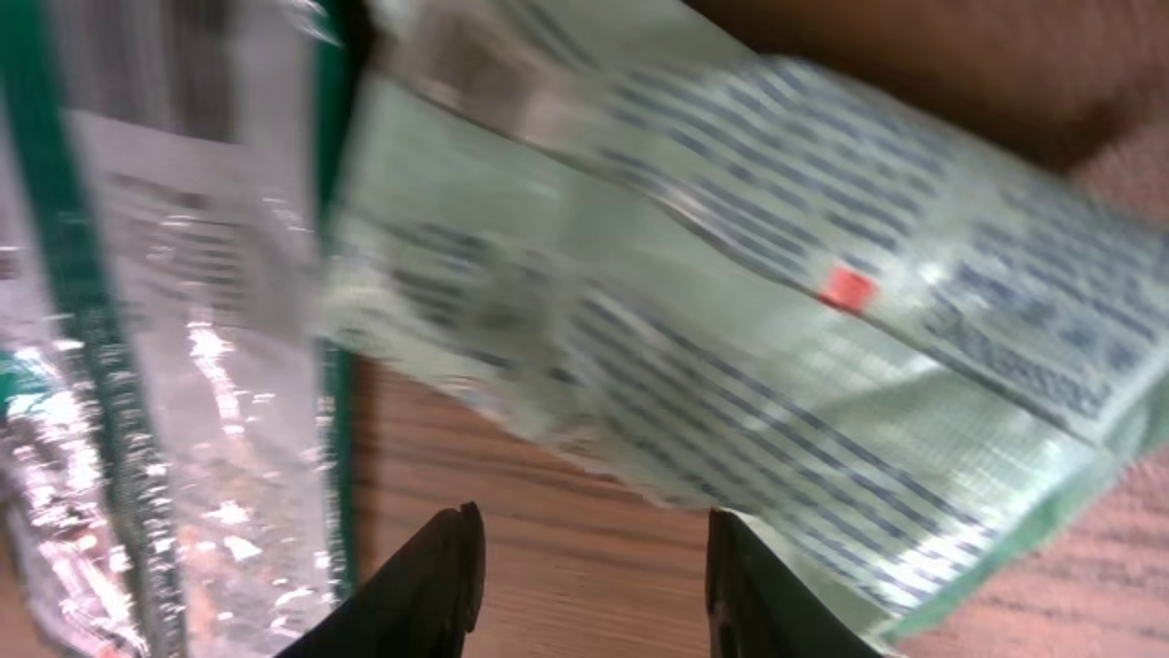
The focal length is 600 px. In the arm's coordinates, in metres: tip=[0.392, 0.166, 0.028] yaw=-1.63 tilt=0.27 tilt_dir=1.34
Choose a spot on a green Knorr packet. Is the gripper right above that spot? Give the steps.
Green Knorr packet: at (749, 286)
Going straight down, the gripper lands at: (615, 451)
Gap right in the image ≈ 0.023 m
Gap up in the image ≈ 0.041 m
Image right, in the arm's axes = (cos(yaw), sin(yaw)) = (cos(-1.63), sin(-1.63)) = (-0.059, -0.998)
Image up, in the arm's axes = (-sin(yaw), cos(yaw)) = (0.998, -0.059)
Move = gap right × image right + gap up × image up = 0.023 × (-0.059, -0.998) + 0.041 × (0.998, -0.059) = (0.040, -0.025) m
Goal = tip + move = (0.392, 0.166) + (0.040, -0.025) = (0.432, 0.141) m
Length of the move = √(0.040² + (-0.025)²) = 0.047 m
Lined up (within 0.02 m)? 0.047 ≥ 0.02, so no
